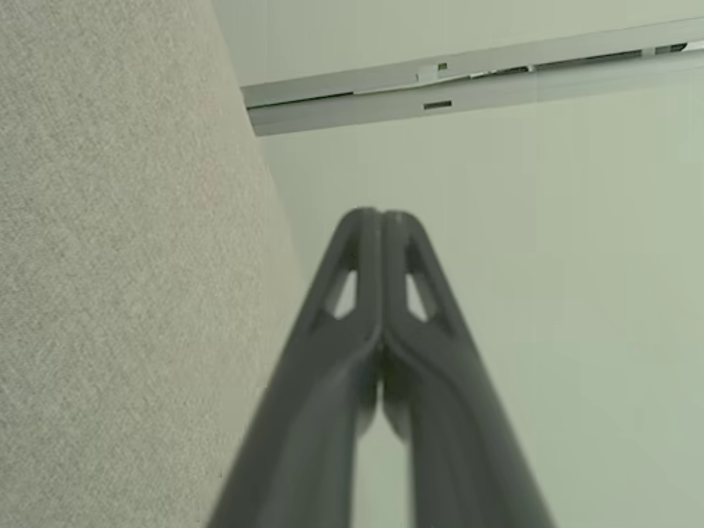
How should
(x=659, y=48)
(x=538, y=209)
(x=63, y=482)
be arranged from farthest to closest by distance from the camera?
1. (x=538, y=209)
2. (x=659, y=48)
3. (x=63, y=482)

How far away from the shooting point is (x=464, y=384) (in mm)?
74

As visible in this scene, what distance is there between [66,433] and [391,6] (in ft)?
2.146

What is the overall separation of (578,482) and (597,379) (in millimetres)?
254

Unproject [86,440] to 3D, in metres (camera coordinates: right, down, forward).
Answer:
(-0.098, 0.065, 0.260)

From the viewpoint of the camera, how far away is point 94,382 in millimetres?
265

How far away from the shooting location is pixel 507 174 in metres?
0.895

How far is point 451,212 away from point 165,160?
2.158 ft

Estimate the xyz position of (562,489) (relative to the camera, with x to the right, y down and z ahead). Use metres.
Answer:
(0.377, 0.400, 1.254)

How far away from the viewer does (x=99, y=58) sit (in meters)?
0.275

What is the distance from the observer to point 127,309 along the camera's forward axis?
288mm

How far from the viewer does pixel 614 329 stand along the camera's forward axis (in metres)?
1.027

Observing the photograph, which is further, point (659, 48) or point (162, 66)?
point (659, 48)

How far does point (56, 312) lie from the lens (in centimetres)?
24.4

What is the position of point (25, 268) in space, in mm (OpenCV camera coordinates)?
(-109, 1, 229)

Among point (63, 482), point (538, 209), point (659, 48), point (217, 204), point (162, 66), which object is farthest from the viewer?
point (538, 209)

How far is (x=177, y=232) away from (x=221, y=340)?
0.073 m

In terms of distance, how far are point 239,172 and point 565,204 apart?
1.984ft

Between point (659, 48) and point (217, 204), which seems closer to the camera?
point (217, 204)

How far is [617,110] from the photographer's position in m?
0.819

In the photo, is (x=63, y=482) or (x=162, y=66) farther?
(x=162, y=66)

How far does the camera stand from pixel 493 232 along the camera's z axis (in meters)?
0.953

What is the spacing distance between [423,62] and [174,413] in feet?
1.985
